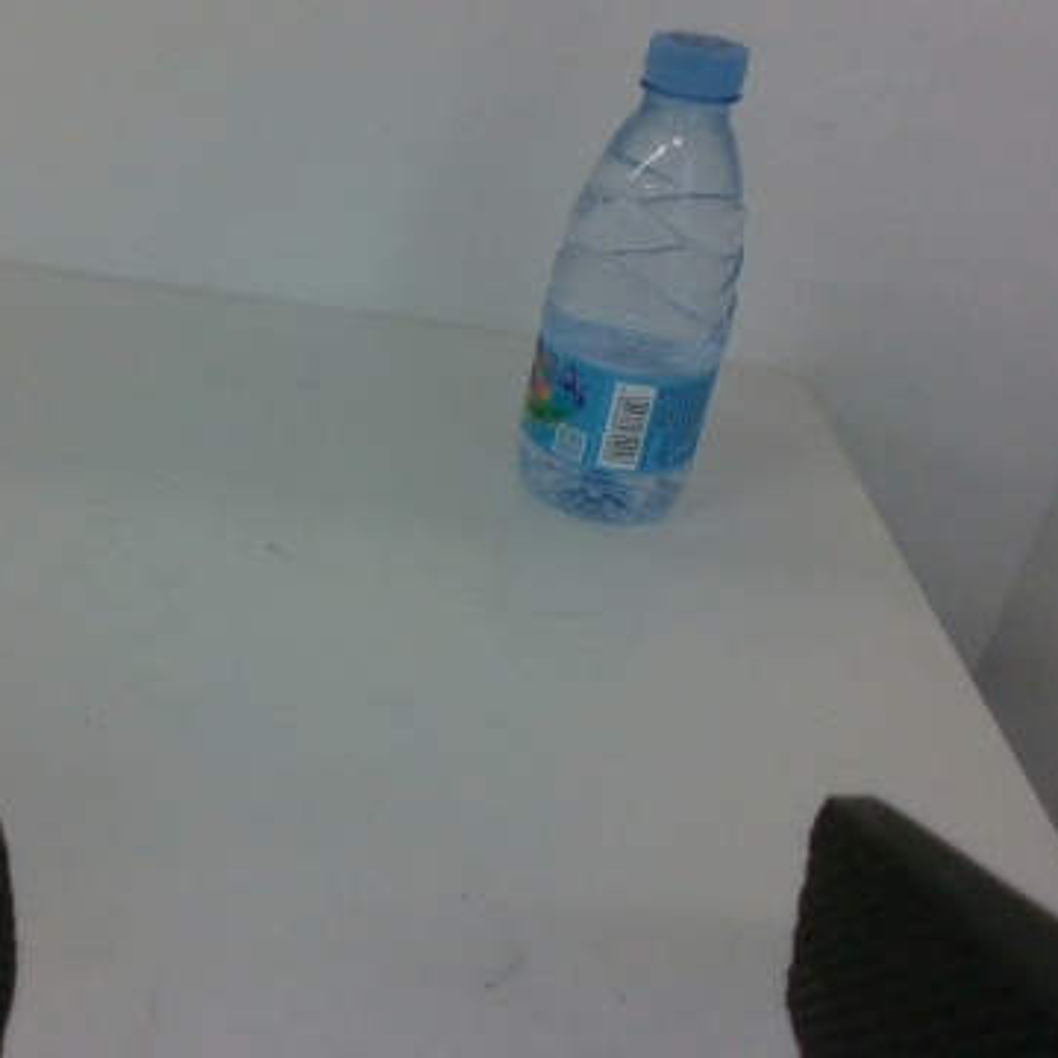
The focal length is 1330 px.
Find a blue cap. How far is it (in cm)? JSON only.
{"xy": [692, 63], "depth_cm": 42.1}
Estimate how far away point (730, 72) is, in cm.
42.1
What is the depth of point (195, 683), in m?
0.38
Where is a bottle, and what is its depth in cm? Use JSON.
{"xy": [642, 292], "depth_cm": 44.7}
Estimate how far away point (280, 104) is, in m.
0.59
